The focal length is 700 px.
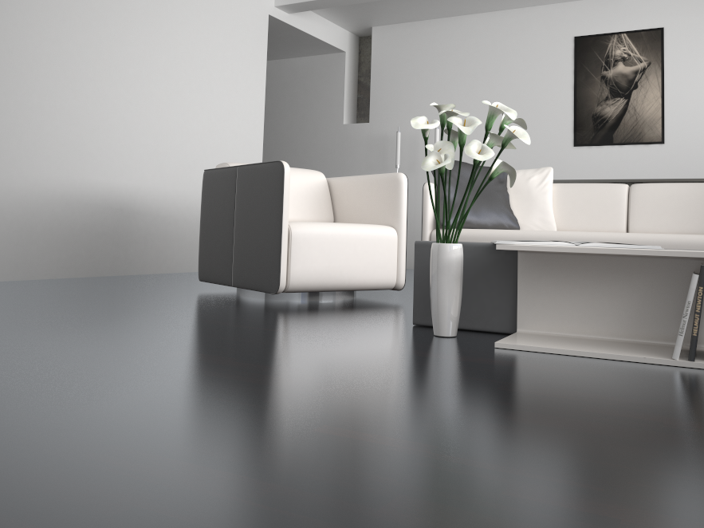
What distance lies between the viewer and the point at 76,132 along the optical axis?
4395mm

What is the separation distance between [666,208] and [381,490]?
3743mm

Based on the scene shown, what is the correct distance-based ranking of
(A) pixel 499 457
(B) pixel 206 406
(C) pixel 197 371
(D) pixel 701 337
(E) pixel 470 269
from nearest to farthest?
(A) pixel 499 457 < (B) pixel 206 406 < (C) pixel 197 371 < (D) pixel 701 337 < (E) pixel 470 269

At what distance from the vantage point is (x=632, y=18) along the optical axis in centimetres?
589

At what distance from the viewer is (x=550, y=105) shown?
6.26 metres

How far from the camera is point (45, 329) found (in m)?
2.28

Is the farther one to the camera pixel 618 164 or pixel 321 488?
pixel 618 164

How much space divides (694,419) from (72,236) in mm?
3918

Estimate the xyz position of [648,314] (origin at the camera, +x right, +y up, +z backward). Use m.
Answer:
(0.94, -0.16, -2.25)

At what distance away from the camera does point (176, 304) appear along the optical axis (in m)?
3.14

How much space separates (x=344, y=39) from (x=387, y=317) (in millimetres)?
5082

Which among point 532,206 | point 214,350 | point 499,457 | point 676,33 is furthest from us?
point 676,33

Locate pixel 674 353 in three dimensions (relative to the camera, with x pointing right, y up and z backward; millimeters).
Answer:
(887, -243, -1968)

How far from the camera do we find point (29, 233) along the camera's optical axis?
417 centimetres

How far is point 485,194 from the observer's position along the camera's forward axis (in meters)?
4.36

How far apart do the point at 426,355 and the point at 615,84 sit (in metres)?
4.83

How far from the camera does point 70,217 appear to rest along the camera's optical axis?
441cm

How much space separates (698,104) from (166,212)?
14.3ft

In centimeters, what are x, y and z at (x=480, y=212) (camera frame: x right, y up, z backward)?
(78, 31, -428)

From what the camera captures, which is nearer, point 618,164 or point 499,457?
point 499,457

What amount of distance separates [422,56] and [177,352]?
18.2 feet

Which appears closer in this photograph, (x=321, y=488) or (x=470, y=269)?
(x=321, y=488)

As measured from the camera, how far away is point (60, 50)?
4236mm
